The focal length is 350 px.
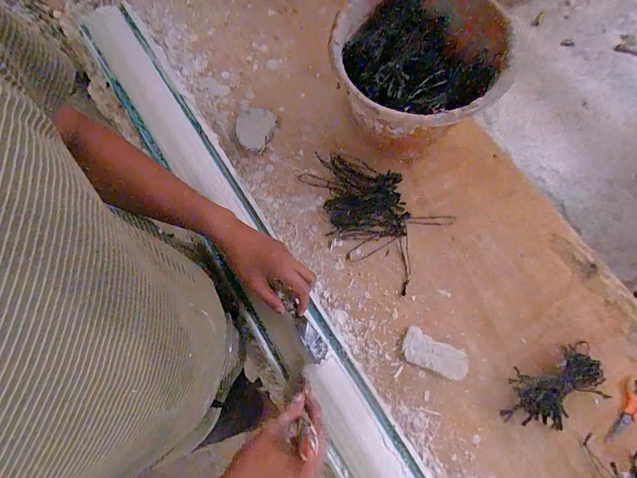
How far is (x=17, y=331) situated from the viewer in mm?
274

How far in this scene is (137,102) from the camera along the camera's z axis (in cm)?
66.4

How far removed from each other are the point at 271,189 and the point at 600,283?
1.997 ft

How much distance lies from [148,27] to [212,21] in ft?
0.455

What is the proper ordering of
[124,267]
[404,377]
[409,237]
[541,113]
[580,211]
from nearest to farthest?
[124,267]
[404,377]
[409,237]
[580,211]
[541,113]

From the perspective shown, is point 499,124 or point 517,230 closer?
point 517,230

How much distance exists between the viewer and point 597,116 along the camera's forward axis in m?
1.507

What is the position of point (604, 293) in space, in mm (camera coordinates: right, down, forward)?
(495, 94, 607)

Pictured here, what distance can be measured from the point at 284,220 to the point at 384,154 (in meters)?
0.229

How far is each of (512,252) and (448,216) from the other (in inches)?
5.13

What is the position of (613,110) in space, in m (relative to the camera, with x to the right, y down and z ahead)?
(1.269, -0.552, 1.508)

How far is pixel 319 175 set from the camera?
0.673 metres

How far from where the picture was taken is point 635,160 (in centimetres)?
146.3

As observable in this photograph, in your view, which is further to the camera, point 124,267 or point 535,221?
point 535,221

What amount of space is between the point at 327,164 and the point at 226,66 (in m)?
0.307

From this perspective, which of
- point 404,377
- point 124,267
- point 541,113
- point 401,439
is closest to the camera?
point 124,267

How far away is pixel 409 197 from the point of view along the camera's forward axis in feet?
2.149

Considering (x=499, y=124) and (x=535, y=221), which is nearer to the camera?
(x=535, y=221)

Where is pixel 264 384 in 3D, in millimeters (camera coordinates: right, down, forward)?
(-89, 238, 576)

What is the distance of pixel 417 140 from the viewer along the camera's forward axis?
2.133ft

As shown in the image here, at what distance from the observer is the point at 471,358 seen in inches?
22.81

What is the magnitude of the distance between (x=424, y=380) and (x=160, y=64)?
752 mm

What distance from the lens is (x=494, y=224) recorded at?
2.129ft
